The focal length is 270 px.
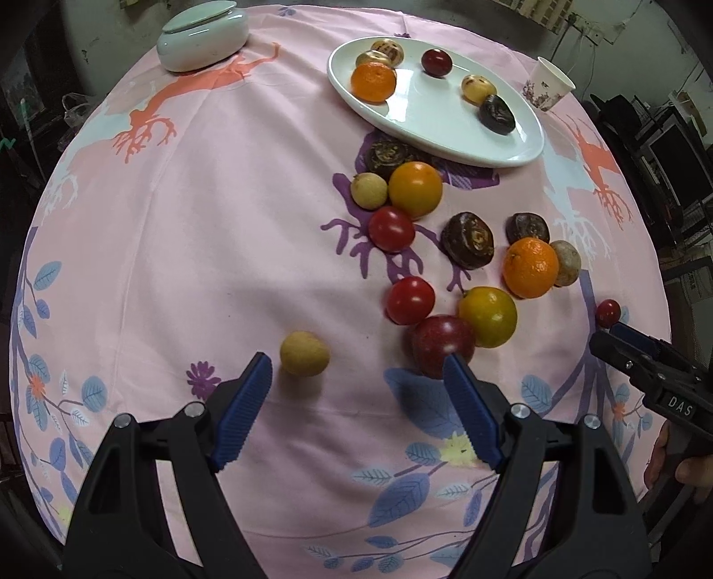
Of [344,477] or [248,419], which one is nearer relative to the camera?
[248,419]

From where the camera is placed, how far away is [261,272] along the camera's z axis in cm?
17.6

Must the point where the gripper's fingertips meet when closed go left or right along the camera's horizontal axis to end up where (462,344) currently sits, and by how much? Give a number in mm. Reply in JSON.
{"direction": "right", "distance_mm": 60}

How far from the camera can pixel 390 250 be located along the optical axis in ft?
0.60

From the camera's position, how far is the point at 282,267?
0.18 m

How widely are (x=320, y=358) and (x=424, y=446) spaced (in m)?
0.09

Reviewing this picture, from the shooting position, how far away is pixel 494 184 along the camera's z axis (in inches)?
9.03

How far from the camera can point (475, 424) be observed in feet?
0.26

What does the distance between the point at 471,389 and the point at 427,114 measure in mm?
269

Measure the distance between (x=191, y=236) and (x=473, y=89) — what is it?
1.100 ft

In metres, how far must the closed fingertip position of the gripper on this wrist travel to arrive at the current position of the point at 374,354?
0.04

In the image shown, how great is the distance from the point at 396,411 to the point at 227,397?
115 millimetres

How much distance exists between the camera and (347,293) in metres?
0.18

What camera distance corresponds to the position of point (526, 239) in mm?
177

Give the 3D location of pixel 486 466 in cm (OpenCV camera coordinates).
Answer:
(9.2, 13.1, 14.8)

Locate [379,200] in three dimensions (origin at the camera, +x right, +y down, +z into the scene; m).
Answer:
(0.016, -0.058, 0.187)

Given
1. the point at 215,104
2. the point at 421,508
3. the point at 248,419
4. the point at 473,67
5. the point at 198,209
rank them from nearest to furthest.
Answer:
the point at 248,419 → the point at 421,508 → the point at 198,209 → the point at 215,104 → the point at 473,67

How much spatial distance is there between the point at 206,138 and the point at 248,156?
56 millimetres

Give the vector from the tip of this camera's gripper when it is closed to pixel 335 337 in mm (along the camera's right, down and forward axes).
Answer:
(-13, 0, 40)

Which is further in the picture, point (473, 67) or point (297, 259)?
point (473, 67)

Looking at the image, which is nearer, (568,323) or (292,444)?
(292,444)

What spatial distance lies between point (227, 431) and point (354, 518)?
132mm

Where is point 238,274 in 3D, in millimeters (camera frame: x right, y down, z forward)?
(-80, -6, 173)

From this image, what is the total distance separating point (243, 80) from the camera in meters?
0.23

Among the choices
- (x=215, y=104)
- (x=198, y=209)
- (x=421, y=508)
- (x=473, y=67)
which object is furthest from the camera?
(x=473, y=67)

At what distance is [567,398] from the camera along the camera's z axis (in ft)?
0.57

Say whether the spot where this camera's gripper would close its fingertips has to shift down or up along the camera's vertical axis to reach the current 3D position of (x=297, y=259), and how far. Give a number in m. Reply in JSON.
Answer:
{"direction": "up", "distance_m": 0.051}
